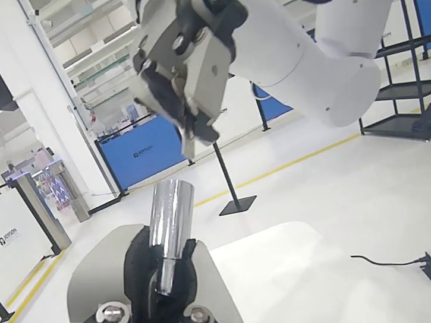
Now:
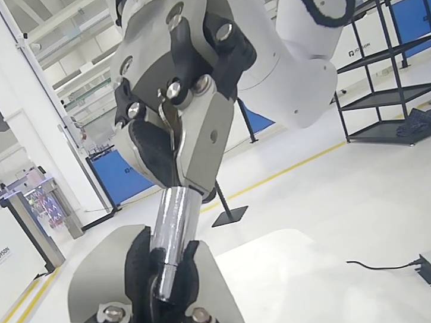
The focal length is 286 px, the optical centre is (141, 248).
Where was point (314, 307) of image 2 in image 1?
[317, 299]
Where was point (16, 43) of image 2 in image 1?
[28, 20]
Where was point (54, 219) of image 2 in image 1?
[61, 201]
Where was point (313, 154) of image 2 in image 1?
[326, 145]
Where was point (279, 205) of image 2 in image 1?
[288, 196]
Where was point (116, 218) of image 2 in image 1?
[122, 203]
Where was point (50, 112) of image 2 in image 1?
[59, 92]
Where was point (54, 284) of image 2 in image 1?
[59, 266]
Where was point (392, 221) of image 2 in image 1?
[401, 217]
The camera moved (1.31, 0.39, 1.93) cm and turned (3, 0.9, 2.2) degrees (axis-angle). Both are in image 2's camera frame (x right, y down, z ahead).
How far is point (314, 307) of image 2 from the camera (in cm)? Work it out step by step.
Match in image 1: (317, 299)
Lens distortion: small
Without the rotation = (317, 299) rotated by (-3, -0.9, -2.2) degrees = (315, 307)
Shift in x = 315 - 314 = 1 px, too small to triangulate
Estimated depth ≈ 41.1 cm
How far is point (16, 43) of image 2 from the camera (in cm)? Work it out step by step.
Match in image 1: (28, 20)
Lens distortion: too large to triangulate
Estimated depth ≈ 395.5 cm
